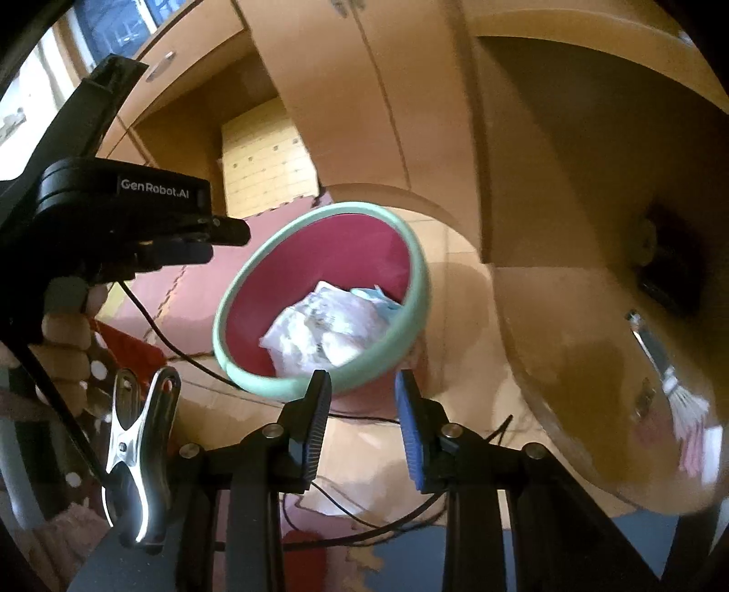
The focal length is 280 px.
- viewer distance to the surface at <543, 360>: 0.29 meters
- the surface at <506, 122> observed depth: 0.20 meters
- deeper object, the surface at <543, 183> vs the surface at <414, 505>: The surface at <414, 505>
